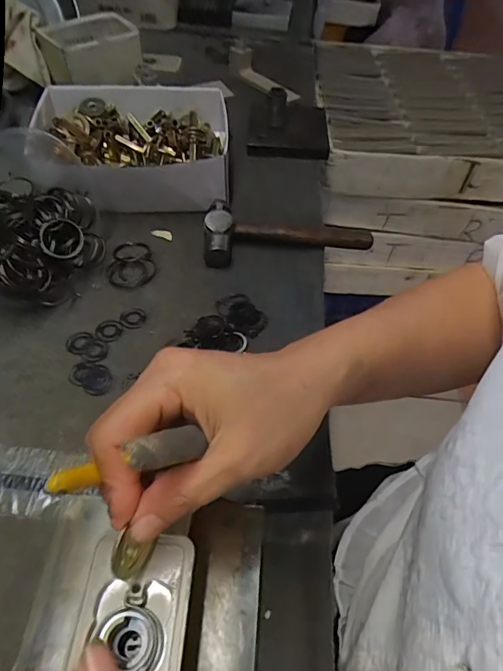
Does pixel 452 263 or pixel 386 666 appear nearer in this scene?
pixel 386 666

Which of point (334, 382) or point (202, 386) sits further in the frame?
point (334, 382)

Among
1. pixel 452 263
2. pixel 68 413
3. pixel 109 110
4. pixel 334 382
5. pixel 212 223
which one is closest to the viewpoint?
pixel 334 382

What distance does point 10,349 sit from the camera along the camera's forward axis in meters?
0.373

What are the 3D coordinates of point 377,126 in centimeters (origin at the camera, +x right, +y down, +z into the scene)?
(23.8, -39.5, 87.4)

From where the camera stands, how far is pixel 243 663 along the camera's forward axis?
0.790 feet

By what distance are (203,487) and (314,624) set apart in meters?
0.138

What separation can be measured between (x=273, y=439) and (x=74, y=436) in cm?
19.4

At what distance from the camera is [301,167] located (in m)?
0.562

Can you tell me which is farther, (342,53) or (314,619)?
(342,53)

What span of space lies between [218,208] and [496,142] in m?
0.675

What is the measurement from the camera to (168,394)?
0.633 feet

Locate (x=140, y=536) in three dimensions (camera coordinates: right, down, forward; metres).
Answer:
(-0.047, 0.086, 0.198)

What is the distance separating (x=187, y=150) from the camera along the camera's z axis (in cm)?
50.9

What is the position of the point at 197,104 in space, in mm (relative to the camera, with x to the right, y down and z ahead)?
(-61, -263, 528)

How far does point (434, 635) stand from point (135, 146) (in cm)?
50.9

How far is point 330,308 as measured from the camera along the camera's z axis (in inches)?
41.76

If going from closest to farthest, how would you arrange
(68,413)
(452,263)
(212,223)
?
(68,413) → (212,223) → (452,263)

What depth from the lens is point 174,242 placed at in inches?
18.03

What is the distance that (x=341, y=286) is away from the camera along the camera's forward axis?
103.2 cm

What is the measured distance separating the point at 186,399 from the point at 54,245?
0.268 meters

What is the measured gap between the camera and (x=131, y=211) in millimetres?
474

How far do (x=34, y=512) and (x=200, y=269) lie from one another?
0.240 meters
